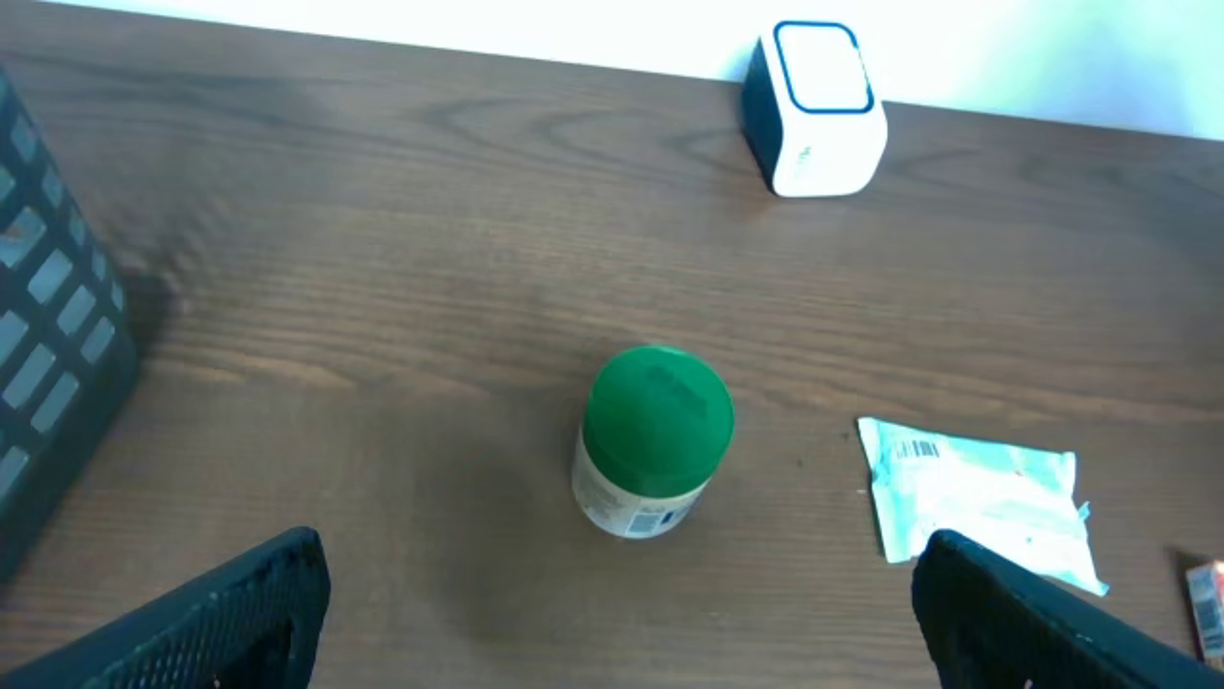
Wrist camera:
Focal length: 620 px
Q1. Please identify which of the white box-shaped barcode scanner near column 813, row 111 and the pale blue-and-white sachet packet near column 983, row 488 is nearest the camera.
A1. the pale blue-and-white sachet packet

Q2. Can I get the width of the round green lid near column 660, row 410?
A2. 6.3 cm

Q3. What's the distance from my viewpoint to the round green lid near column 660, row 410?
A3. 27.0 cm

